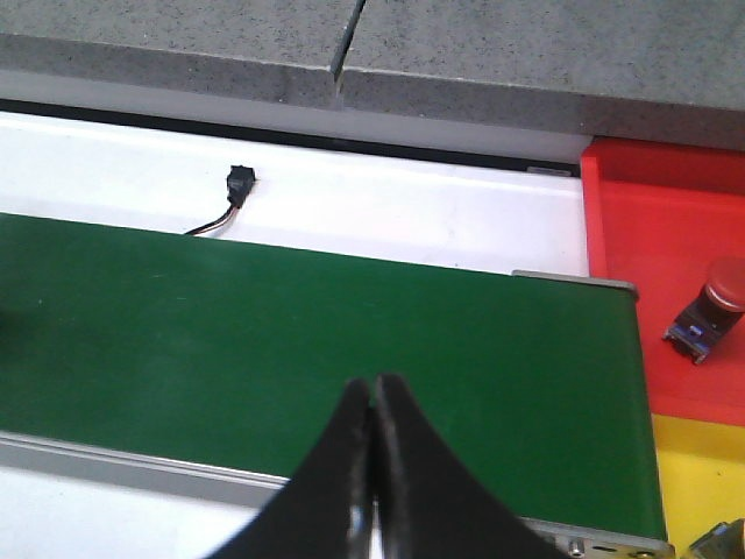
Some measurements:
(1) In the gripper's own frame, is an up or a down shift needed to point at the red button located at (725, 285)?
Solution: Down.
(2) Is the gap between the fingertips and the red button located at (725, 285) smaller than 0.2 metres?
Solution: No.
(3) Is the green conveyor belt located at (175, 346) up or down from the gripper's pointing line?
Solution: Down.
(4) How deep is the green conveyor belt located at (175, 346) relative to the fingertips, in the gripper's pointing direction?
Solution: 20.4 centimetres.
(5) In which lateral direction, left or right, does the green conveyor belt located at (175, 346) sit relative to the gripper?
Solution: Left.
